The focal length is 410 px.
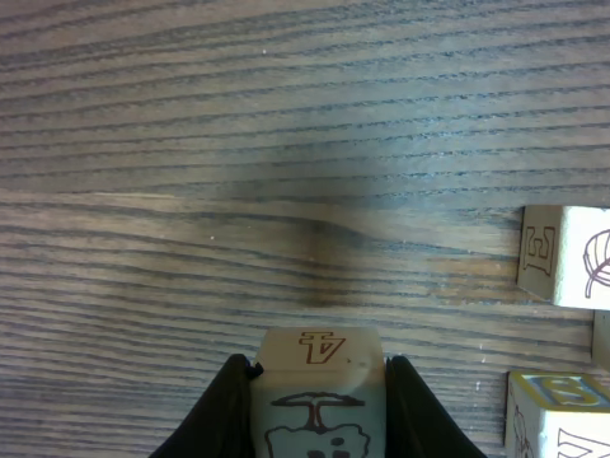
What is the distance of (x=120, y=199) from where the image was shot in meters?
0.159

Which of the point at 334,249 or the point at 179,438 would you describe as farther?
the point at 334,249

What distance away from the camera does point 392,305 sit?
0.152 meters

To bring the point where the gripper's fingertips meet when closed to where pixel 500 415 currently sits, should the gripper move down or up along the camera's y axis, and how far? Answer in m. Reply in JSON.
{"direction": "down", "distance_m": 0.036}

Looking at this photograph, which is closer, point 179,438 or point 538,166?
point 179,438

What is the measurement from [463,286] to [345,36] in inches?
4.00

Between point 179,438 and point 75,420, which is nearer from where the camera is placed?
point 179,438

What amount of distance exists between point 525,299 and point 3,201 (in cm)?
20.0

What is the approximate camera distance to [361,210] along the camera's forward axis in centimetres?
15.1

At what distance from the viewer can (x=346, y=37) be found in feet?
0.487

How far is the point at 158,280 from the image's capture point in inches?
6.28

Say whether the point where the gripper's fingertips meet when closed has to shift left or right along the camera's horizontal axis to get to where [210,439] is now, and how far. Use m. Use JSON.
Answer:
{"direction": "left", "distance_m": 0.020}

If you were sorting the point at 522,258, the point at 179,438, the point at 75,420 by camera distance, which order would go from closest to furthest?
the point at 179,438 < the point at 522,258 < the point at 75,420

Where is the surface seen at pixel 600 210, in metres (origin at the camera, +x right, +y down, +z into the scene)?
(0.087, -0.005, 0.115)

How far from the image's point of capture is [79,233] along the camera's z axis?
0.161m

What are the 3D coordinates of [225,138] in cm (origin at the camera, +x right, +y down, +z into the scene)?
(-2.9, -3.4, 15.4)

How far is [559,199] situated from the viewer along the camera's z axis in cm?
14.4

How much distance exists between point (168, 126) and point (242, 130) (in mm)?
28

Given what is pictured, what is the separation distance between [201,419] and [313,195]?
98mm

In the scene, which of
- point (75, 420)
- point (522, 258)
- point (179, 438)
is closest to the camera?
point (179, 438)

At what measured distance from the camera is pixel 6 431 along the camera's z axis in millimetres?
168

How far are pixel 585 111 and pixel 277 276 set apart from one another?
0.419 feet

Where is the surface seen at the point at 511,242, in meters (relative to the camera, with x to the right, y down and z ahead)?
(0.076, 0.005, 0.147)

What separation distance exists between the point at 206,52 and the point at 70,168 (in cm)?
6.7

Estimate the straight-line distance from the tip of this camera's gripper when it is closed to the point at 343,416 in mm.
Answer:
12

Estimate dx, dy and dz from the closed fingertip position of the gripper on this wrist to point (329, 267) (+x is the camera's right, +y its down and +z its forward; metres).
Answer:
(0.003, -0.020, 0.059)

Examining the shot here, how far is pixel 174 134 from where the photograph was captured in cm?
15.6
